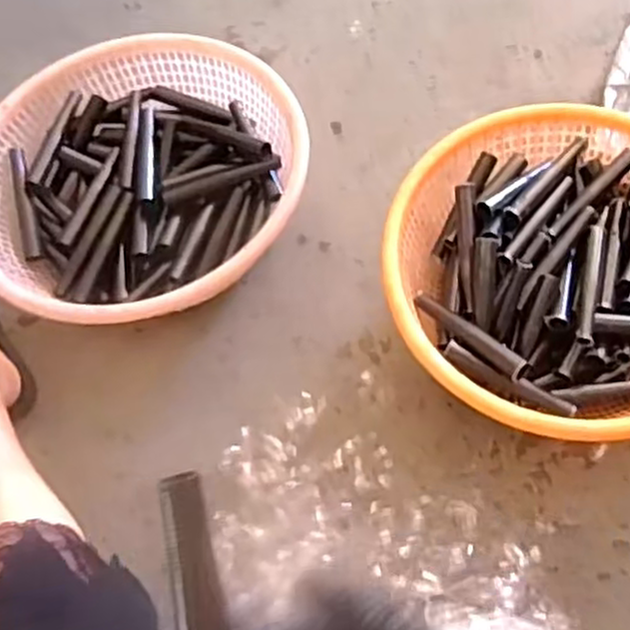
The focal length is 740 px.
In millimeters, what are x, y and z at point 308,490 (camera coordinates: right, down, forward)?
(-4, 178, 780)

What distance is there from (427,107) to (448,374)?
0.465m

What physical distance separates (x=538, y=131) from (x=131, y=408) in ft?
1.930

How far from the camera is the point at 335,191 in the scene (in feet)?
3.231

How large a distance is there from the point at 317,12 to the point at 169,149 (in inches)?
14.20

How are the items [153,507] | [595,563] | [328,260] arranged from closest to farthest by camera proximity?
[595,563]
[153,507]
[328,260]

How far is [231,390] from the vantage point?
0.899 metres

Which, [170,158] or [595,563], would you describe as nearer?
[595,563]

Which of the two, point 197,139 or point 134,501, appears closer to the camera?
point 134,501

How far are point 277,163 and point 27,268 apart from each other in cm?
32.5

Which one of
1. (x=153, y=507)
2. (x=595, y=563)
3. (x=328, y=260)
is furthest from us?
(x=328, y=260)

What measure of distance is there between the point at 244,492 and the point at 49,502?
0.623 feet

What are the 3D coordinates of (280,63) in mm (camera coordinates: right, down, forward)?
(-51, -380, 1106)

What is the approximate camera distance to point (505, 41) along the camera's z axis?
3.500 ft

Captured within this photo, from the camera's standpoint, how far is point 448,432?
2.748ft

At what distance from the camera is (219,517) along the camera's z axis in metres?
0.812

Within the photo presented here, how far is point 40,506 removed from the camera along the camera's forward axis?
2.368 feet

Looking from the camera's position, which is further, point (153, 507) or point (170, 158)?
point (170, 158)

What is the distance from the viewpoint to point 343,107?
3.430ft

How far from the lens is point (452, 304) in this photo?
2.745ft

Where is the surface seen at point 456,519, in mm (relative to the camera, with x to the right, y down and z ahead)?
(149, 211, 773)

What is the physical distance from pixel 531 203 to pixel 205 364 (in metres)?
0.433

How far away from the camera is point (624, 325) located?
0.768m
